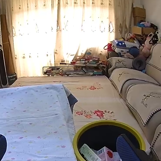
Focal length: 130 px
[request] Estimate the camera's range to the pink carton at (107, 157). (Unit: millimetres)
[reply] Estimated at 390 millimetres.
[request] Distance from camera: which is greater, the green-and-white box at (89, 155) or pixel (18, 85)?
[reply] Pixel (18, 85) sits farther back.
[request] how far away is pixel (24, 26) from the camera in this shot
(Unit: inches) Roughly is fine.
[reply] The camera is 105 inches from pixel (24, 26).
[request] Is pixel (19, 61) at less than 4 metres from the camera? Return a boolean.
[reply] true
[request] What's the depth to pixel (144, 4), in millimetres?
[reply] Somewhere near 2429 millimetres.
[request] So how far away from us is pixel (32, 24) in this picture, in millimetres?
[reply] Close to 2678 millimetres.
